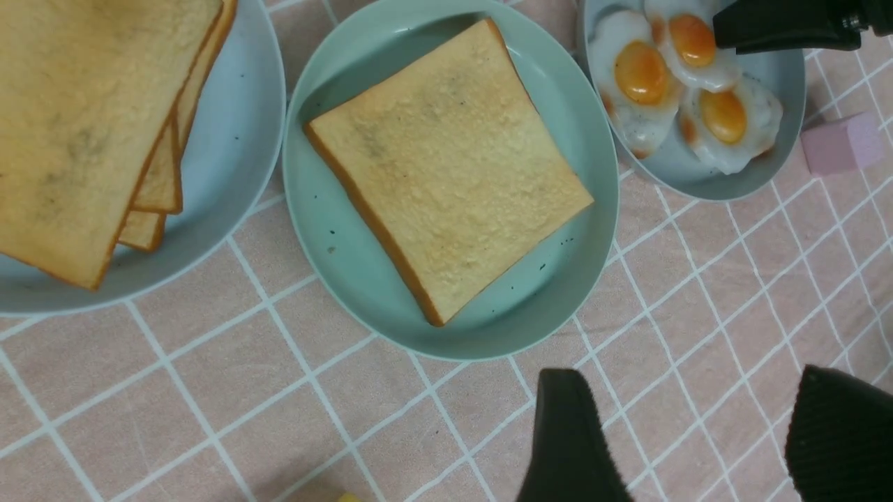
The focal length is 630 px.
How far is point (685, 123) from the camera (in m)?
0.405
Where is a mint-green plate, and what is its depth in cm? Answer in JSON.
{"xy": [398, 28], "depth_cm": 31.8}
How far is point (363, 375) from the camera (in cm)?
30.4
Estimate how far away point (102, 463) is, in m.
0.253
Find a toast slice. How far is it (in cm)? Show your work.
Position in the image: (435, 147)
Edge pixels: (397, 73), (511, 265)
Apparent size = √((511 - 397)² + (265 - 73)²) = 223 px
Actual size ≈ 11.1 cm
Depth = focal length · actual size / apparent size = 630 · 11.1 / 223 = 31.4 cm
